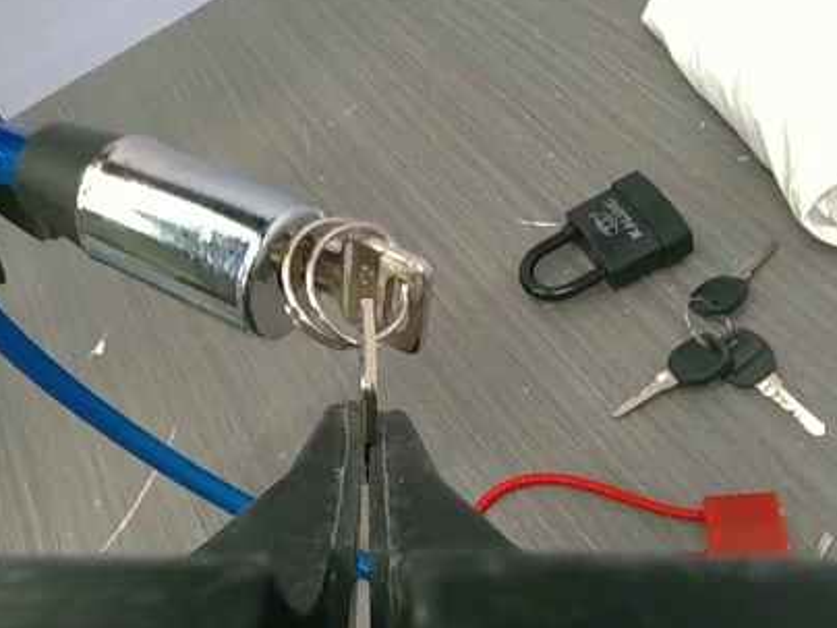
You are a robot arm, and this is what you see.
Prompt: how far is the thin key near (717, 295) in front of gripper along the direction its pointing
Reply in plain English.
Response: To be level with the thin key near (717, 295), the gripper must still advance 19.5 cm.

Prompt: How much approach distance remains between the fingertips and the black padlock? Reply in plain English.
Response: The forward distance from the fingertips along the gripper's pointing direction to the black padlock is 23.4 cm.

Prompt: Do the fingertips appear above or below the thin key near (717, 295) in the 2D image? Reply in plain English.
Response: In the 2D image, the fingertips are below the thin key near (717, 295).

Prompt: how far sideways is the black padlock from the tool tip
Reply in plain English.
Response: I need to move sideways to line up with the black padlock, and the move is 13.6 cm to the right.

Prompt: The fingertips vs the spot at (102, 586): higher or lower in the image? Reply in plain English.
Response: The fingertips are higher in the image.

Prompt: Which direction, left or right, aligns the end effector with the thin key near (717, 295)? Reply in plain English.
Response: From the hand's current position, the thin key near (717, 295) is to the right.

